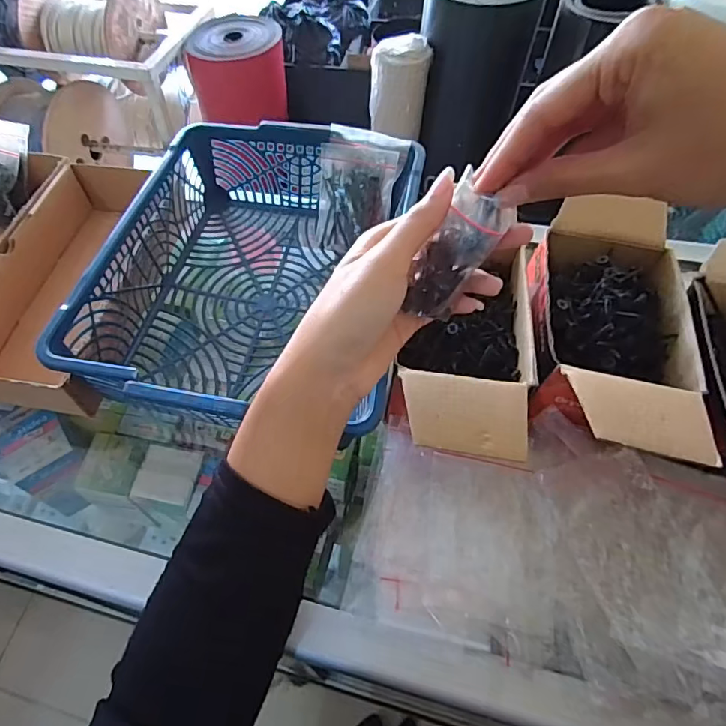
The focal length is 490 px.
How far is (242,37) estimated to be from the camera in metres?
1.196

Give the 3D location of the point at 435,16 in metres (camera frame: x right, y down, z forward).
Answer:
(0.143, -0.719, 1.013)

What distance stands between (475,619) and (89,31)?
160.5cm

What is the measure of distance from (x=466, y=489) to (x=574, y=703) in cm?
11.7

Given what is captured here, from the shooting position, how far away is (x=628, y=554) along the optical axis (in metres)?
0.302

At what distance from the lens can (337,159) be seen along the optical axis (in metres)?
0.439

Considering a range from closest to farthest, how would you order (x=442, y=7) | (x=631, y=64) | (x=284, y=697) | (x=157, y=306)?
(x=631, y=64)
(x=157, y=306)
(x=442, y=7)
(x=284, y=697)

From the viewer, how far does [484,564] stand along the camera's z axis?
29.9cm

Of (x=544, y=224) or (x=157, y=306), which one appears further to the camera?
(x=157, y=306)

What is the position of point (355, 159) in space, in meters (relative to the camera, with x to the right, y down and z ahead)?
(-0.009, -0.185, 0.438)

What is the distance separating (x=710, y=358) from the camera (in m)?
0.317

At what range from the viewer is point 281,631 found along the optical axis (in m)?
0.272

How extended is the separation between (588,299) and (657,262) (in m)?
0.074

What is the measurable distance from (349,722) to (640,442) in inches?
47.88

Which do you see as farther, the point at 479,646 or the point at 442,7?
the point at 442,7

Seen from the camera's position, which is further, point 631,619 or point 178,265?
point 178,265

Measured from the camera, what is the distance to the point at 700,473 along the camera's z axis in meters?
0.310

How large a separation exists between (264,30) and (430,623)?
1404 mm

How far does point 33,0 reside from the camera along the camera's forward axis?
1.136 m

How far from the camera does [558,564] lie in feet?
0.982

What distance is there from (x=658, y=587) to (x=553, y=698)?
0.081 metres

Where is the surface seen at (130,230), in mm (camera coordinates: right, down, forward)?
(-190, -109, 374)

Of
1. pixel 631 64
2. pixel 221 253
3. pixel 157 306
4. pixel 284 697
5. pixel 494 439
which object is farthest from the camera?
pixel 284 697
